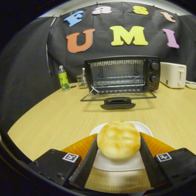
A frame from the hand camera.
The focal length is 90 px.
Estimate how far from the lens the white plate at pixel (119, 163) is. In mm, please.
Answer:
113 mm
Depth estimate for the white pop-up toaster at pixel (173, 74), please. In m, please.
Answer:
0.331 m
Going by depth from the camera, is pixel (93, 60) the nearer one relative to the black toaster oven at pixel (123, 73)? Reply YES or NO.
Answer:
YES
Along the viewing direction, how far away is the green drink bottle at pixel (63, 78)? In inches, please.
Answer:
22.6 in
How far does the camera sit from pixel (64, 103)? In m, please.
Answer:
0.423 m
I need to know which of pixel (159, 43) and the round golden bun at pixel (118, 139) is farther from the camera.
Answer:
pixel (159, 43)
